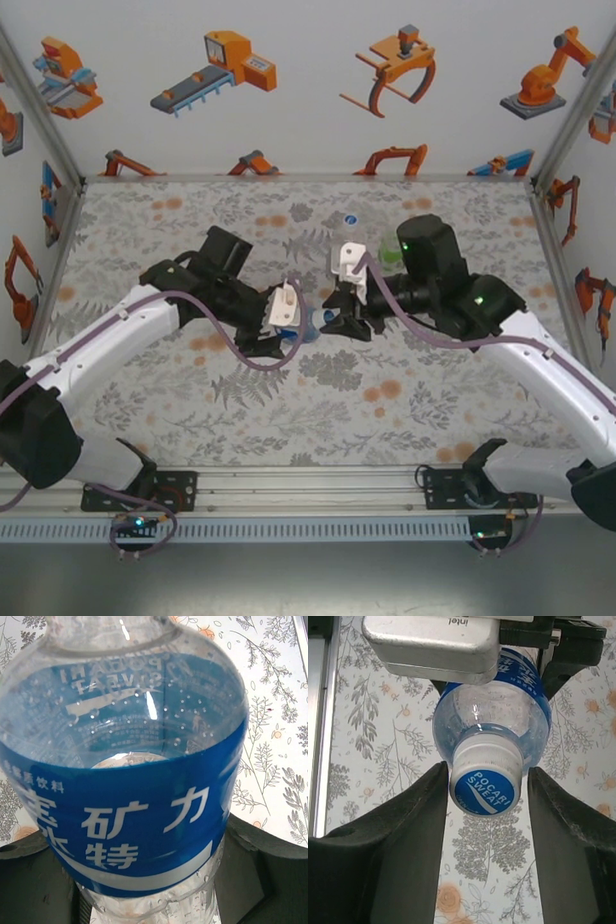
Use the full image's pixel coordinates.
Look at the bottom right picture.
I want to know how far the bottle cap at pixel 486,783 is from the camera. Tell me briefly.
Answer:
Around 13.7 centimetres.
